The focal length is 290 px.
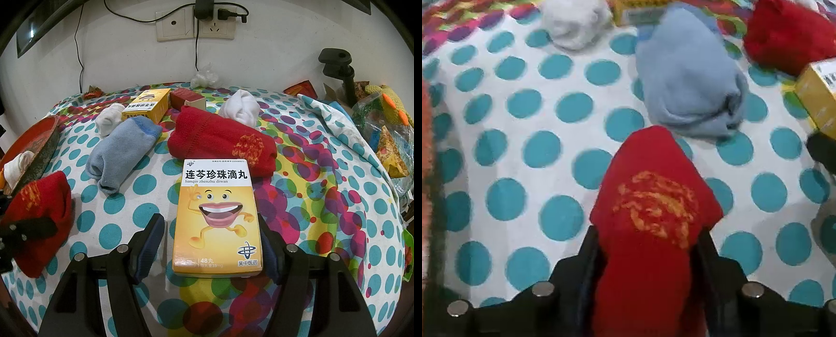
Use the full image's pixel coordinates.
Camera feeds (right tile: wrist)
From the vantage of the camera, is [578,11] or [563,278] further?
[578,11]

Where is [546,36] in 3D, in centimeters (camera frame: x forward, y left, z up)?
(20.7, 6.7, 10.3)

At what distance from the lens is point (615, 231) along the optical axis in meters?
0.098

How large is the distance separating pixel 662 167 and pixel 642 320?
0.059 metres

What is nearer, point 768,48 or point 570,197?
point 570,197

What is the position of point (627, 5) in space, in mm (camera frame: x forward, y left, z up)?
(192, 3, 121)

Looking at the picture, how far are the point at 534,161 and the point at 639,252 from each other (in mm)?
97

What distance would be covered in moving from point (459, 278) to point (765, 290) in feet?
0.487

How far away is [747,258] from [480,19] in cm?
28.3

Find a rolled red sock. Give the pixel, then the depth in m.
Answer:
[652,231], 0.096 m

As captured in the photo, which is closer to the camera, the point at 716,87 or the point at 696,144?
the point at 716,87

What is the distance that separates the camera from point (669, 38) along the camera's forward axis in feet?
0.528

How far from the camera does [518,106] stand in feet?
0.587

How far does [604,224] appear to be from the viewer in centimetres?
10.3

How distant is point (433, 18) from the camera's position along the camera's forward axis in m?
0.225

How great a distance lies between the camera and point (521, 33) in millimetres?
209

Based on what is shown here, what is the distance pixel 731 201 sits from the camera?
155mm

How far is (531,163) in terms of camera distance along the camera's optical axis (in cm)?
16.3
